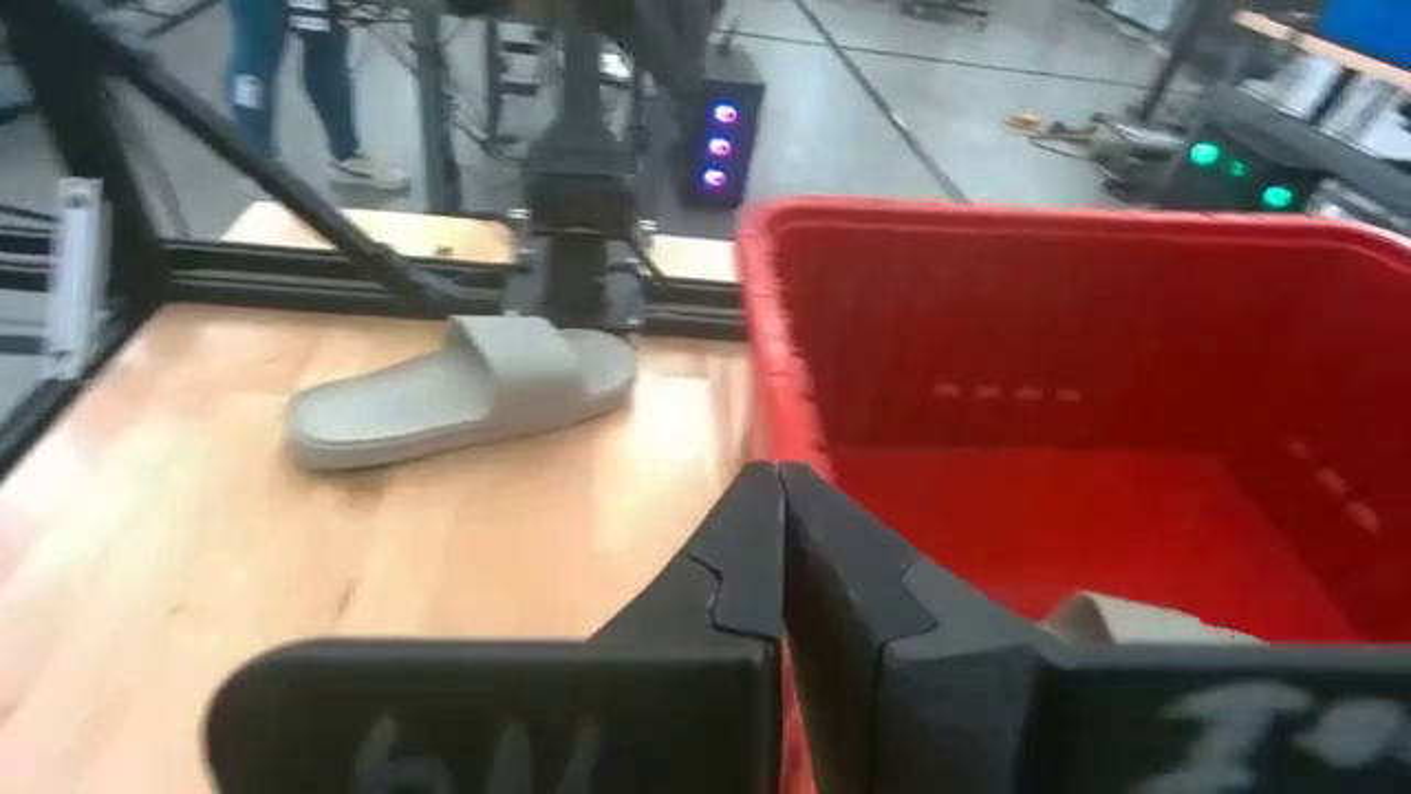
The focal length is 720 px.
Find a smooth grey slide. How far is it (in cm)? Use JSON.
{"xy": [521, 378], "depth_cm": 51.9}
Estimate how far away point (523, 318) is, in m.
0.571
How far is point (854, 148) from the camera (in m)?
3.401
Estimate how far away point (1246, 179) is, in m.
2.725
